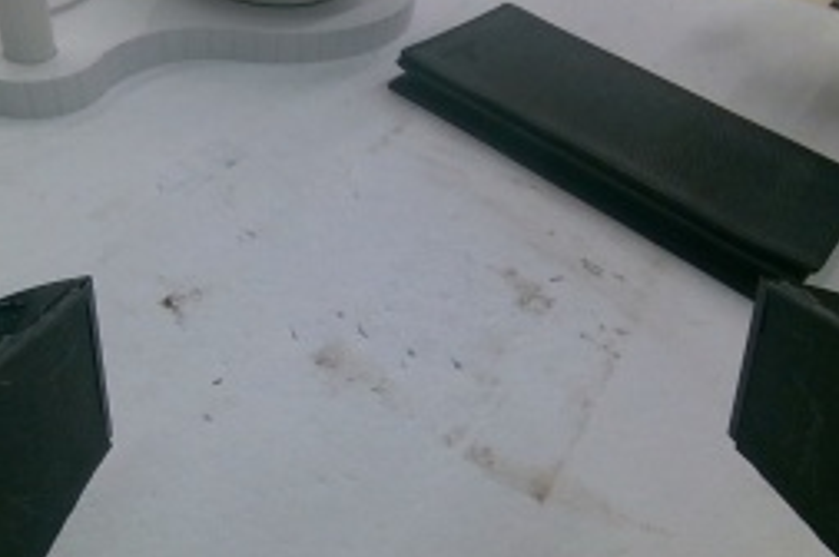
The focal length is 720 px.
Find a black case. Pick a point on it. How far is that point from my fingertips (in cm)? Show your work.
Where the fingertips would meet: at (416, 349), depth ≈ 11.4 cm
Black case: at (651, 137), depth ≈ 29.3 cm
Forward = object depth - fingertip depth = 29.3 - 11.4 = 17.9 cm
Right of the fingertips ≈ 11.1 cm
Down from the fingertips ≈ -7.5 cm
Straight-line distance = sqrt(forward^2 + right^2 + down^2) = sqrt(17.9^2 + 11.1^2 + (-7.5)^2) = 22.4 cm
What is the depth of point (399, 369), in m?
0.21
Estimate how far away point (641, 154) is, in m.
0.28
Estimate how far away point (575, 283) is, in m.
0.25
